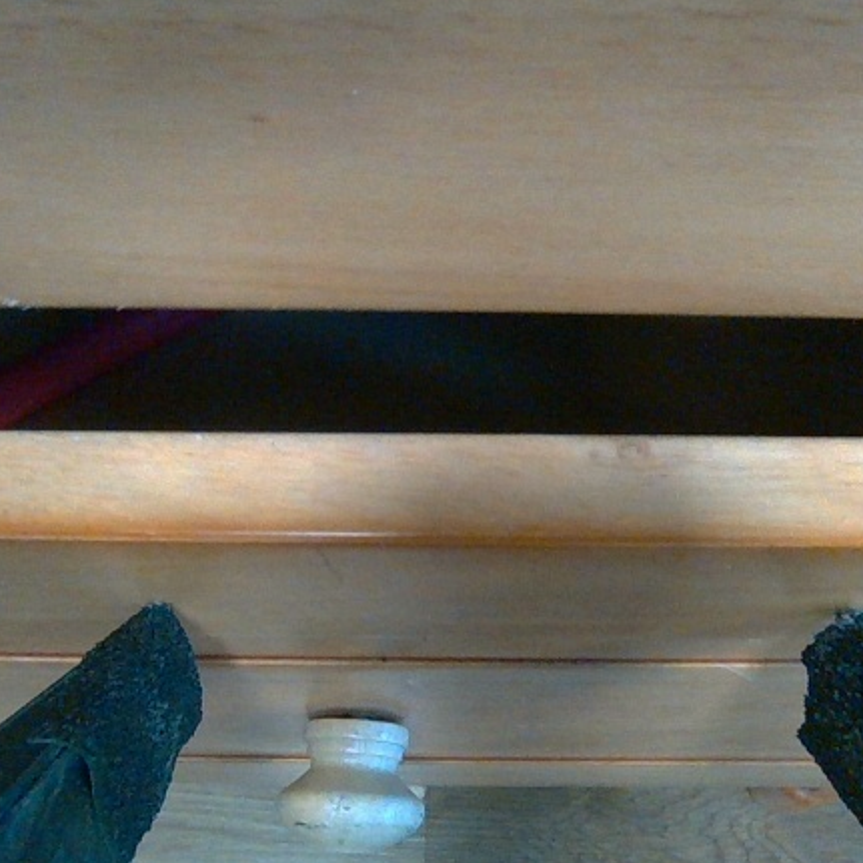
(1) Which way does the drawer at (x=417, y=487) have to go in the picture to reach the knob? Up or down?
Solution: Down.
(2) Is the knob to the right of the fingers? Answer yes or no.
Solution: No.
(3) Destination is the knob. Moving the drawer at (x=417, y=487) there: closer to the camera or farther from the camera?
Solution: Farther.
